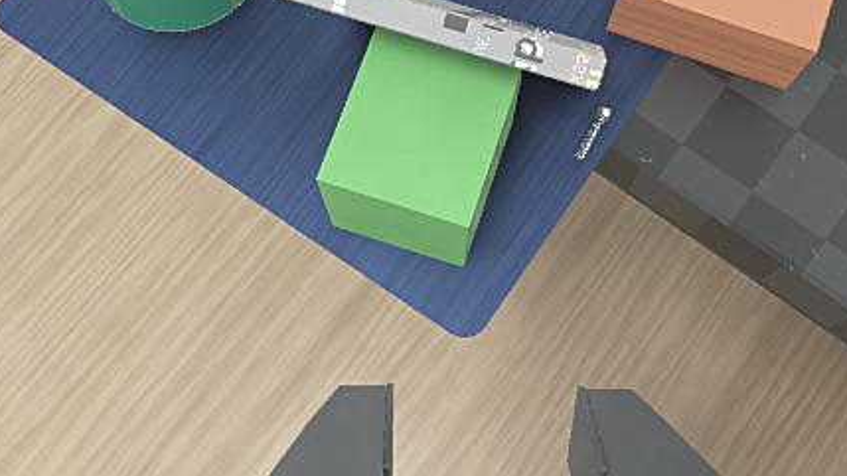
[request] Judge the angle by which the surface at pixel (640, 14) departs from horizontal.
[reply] 90 deg
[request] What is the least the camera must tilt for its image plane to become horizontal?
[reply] 18 deg
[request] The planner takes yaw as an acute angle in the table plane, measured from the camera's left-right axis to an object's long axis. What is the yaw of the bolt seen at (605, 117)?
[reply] 61 deg
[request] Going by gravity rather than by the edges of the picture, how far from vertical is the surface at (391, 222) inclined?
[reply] 0 deg
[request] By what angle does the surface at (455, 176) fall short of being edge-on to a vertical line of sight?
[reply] 90 deg
